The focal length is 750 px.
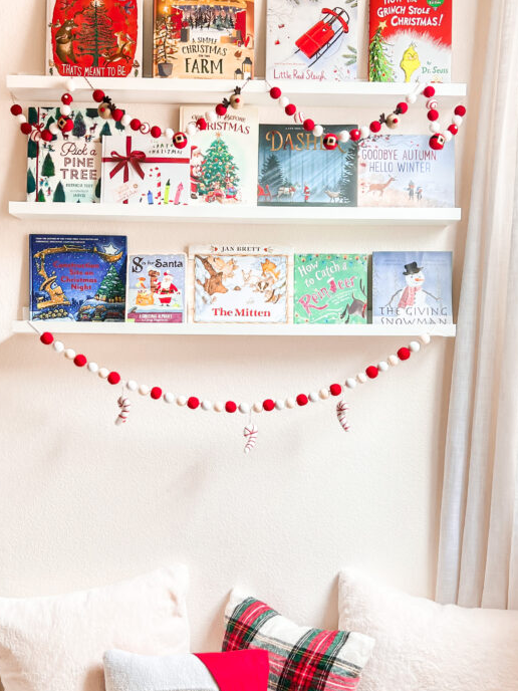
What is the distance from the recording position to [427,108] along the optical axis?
1935 millimetres

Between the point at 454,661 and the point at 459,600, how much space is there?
193mm

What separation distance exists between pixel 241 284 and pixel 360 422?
0.48m

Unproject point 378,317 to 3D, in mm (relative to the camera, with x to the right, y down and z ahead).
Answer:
(306, -69, 1930)

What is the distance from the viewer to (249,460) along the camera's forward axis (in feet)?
6.43

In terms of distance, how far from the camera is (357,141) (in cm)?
191

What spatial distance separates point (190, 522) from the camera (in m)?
1.96

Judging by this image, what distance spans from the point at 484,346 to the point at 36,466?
1.19m

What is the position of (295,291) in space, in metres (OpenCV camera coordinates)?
(0.09, -0.14, 1.93)

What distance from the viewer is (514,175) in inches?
73.7

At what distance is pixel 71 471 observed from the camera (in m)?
1.94

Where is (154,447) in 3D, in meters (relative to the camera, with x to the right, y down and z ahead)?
(-0.27, 0.27, 1.95)

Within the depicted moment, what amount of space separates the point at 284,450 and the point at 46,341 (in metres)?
0.67

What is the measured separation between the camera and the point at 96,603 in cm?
183

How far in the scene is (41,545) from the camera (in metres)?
1.94

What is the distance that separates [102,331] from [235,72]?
0.72 m

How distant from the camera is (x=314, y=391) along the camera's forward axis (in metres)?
1.98

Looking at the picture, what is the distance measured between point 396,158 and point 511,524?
3.15ft
